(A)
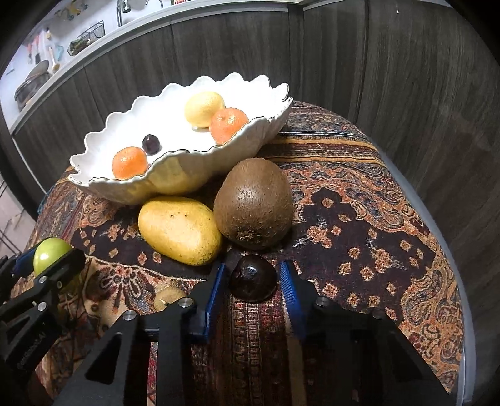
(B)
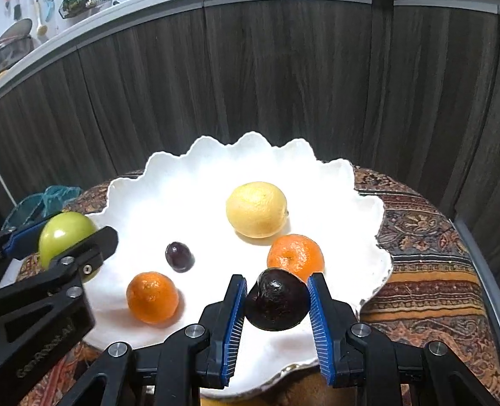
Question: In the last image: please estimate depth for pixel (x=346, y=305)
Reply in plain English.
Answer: Relative to the camera, pixel (x=346, y=305) sits at a depth of 0.088 m.

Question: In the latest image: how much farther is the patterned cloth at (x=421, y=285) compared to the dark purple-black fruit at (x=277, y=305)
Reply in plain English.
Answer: The distance from the camera to the patterned cloth at (x=421, y=285) minus the distance to the dark purple-black fruit at (x=277, y=305) comes out to 0.102 m.

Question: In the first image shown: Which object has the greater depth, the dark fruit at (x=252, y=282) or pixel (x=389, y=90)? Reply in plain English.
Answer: For the dark fruit at (x=252, y=282) versus pixel (x=389, y=90), the deeper object is pixel (x=389, y=90).

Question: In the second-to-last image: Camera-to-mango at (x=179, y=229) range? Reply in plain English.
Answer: The estimated depth of the mango at (x=179, y=229) from the camera is 0.120 m.

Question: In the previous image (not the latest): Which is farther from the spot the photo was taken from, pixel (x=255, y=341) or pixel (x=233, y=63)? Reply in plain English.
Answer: For pixel (x=255, y=341) versus pixel (x=233, y=63), the deeper object is pixel (x=233, y=63).

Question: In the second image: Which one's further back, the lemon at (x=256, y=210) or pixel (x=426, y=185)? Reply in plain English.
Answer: Checking the lemon at (x=256, y=210) against pixel (x=426, y=185), the farther from the camera turns out to be pixel (x=426, y=185).

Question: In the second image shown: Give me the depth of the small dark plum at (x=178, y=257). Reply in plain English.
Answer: In camera coordinates, the small dark plum at (x=178, y=257) has a depth of 0.239 m.

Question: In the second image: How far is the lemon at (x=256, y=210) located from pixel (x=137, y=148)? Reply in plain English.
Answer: Between the lemon at (x=256, y=210) and pixel (x=137, y=148), the distance is 0.669 m.

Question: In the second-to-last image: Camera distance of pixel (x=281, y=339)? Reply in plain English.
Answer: Looking through the camera, pixel (x=281, y=339) is about 0.098 m away.

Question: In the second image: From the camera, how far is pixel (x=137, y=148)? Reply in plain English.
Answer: Measured from the camera, pixel (x=137, y=148) is 0.766 m away.

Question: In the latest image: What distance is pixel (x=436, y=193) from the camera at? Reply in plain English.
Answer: Pixel (x=436, y=193) lies at roughly 0.379 m from the camera.

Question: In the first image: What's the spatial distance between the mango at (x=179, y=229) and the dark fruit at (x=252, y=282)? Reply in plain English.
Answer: The mango at (x=179, y=229) and the dark fruit at (x=252, y=282) sit about 0.058 m from each other.

